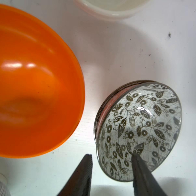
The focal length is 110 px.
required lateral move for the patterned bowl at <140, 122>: right
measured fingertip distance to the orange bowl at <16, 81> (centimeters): 13.1
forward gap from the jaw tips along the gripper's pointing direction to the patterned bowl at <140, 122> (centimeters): 7.6
